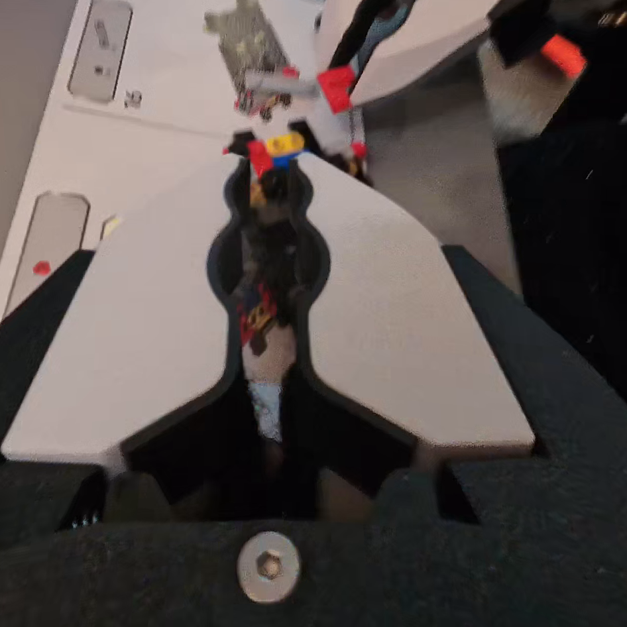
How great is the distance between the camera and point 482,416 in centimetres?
7.4

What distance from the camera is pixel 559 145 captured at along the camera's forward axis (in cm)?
33.0

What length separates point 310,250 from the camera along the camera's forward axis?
102 mm

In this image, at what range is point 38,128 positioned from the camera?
17.4 centimetres

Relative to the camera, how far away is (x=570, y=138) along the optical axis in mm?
334
